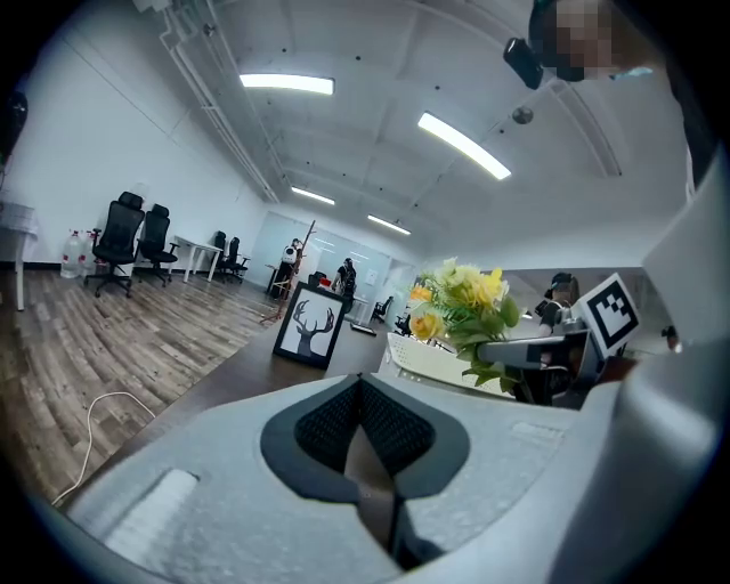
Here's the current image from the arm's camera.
Depth of point (237, 392) from the viewer?
(a) 0.11 m
(b) 0.23 m
(c) 0.50 m
(d) 1.08 m
=> (b)
Which sits further from the lens, the flowers at (462, 307) or point (338, 259)?
(a) the flowers at (462, 307)
(b) point (338, 259)
=> (b)
How far is it from the flowers at (462, 307) over to point (237, 392)?
(a) 0.37 m
(b) 0.67 m
=> (a)
Distance of point (259, 221) from the lens?
(a) 4.82 m
(b) 2.71 m
=> (a)
Looking at this photo, what's the depth of point (316, 181)?
(a) 2.71 m
(b) 4.40 m
(c) 1.67 m
(d) 7.13 m
=> (b)
Determine whether point (421, 137) is positioned at a distance of less than 1.7 m from the camera.
(a) Yes
(b) No
=> (b)
